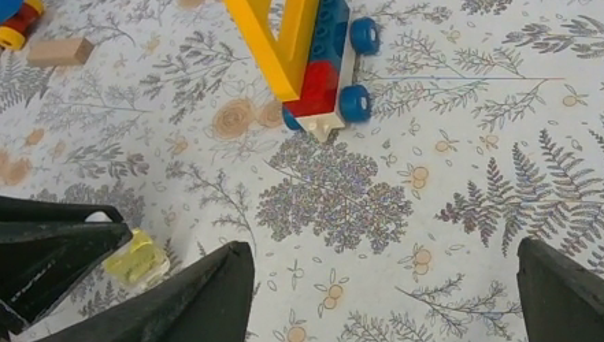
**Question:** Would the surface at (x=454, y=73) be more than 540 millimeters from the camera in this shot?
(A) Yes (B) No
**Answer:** B

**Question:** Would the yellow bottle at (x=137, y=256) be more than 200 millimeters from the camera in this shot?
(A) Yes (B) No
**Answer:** A

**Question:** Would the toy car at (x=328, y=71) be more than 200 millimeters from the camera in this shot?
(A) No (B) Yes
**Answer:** B

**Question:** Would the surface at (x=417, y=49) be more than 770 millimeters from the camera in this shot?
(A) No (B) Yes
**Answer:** A

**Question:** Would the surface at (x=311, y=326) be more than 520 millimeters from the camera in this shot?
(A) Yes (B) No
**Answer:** B

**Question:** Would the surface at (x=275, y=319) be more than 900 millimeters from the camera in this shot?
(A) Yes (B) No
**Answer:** B

